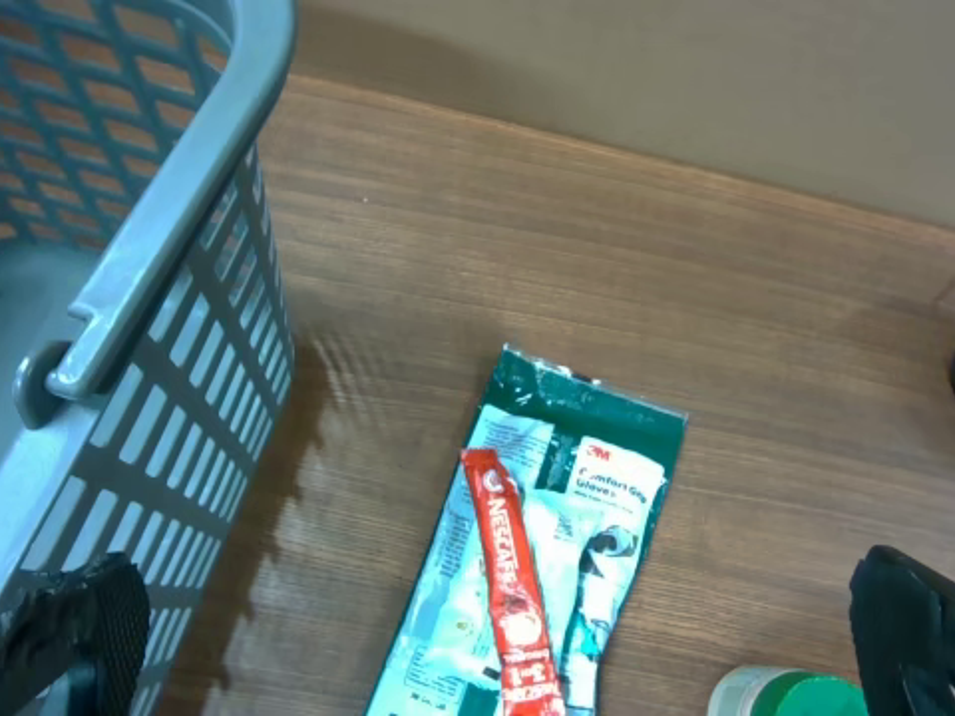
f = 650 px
Which of these is nearer to the robot's fingertips: the grey basket @ (86, 337) or the orange pack @ (528, 675)?
=> the grey basket
